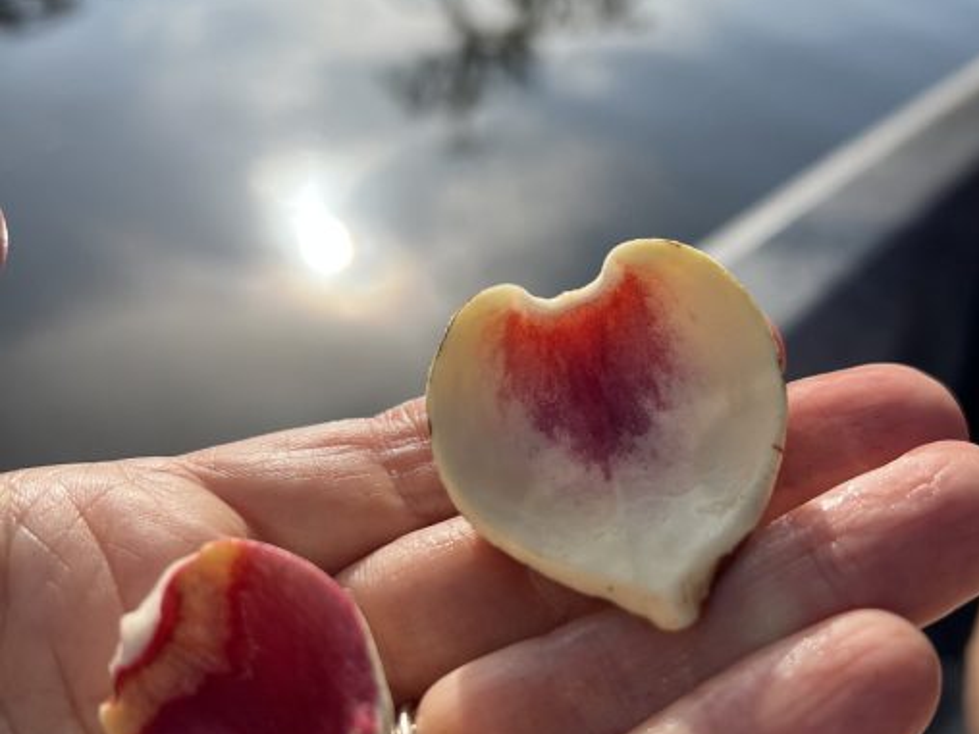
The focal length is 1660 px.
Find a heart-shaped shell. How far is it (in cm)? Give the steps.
Location: (613, 424)
Edges: (432, 440), (783, 413)
Size in pixels = √((783 − 432)² + (440 − 413)²) = 352 px
Physical size ≈ 4.3 cm
Distance from the camera = focal length × physical size / size in pixels = 1660 × 4.3 / 352 = 20.3 cm
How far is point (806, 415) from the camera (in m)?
0.208
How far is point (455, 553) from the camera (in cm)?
20.6
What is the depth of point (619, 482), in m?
0.202
